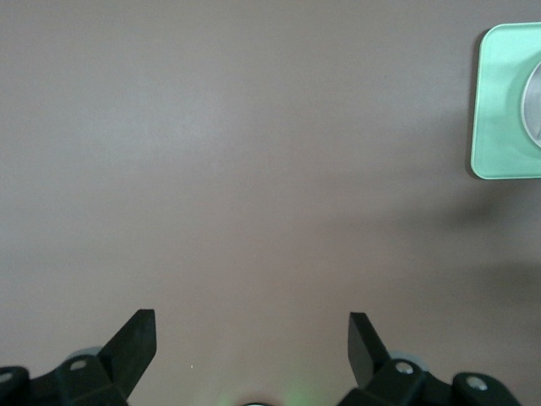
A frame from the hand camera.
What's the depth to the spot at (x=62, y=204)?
64.0 centimetres
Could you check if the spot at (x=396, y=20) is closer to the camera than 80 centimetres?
Yep
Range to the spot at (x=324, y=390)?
69.8 centimetres
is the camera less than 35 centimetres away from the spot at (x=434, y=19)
Nope
